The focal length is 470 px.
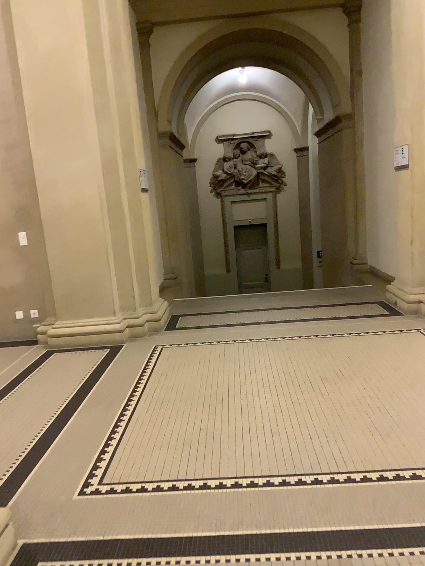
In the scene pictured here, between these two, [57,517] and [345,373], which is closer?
[57,517]

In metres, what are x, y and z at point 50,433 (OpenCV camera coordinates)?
(-1.05, 1.02, 3.07)

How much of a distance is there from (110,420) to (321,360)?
71.8 inches

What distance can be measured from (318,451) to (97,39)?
4.41 meters

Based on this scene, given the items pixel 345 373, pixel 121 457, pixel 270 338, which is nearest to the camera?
pixel 121 457

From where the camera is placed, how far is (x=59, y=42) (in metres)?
4.55

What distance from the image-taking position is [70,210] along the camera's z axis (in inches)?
189

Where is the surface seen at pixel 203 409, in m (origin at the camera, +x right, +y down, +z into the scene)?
(-0.05, 0.92, 3.26)

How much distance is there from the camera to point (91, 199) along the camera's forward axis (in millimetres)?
4812

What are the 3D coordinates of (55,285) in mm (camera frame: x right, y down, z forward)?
(-1642, 89, 4941)

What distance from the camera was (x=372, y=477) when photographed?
2.34 metres

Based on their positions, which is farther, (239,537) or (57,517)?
(57,517)

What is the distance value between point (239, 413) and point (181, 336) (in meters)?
1.91

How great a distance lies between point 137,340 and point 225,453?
245 cm

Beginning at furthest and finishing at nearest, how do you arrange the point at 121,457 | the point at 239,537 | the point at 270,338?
the point at 270,338 > the point at 121,457 > the point at 239,537

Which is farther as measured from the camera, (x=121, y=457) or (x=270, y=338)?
(x=270, y=338)

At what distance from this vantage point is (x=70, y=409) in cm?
342

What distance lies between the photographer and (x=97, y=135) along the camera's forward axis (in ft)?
15.8

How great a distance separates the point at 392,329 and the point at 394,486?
2.58 metres

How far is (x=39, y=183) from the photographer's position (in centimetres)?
480

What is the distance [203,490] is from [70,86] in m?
3.94

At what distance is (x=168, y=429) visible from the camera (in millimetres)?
3012

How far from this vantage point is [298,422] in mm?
2961
